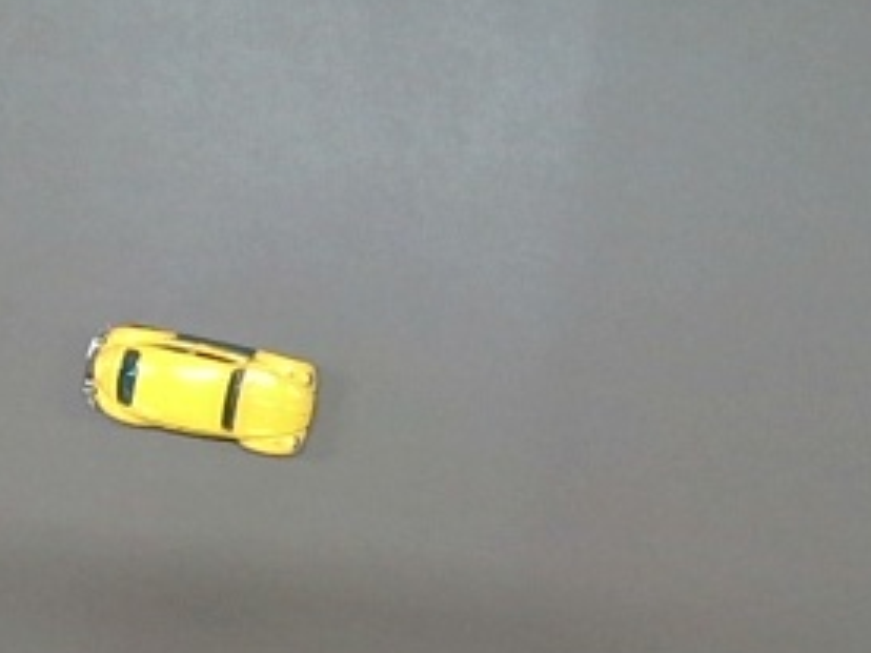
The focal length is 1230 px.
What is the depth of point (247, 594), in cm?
61.3
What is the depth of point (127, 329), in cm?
58.3
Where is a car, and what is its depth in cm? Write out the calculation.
Position in the image: (149, 380)
Opposite edges: (87, 364), (313, 412)
Apparent size = √((313 − 87)² + (412 − 364)²) = 231 px
Physical size ≈ 10.8 cm
Depth = focal length × physical size / apparent size = 1230 × 10.8 / 231 = 57.5 cm
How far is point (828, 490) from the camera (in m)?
0.599
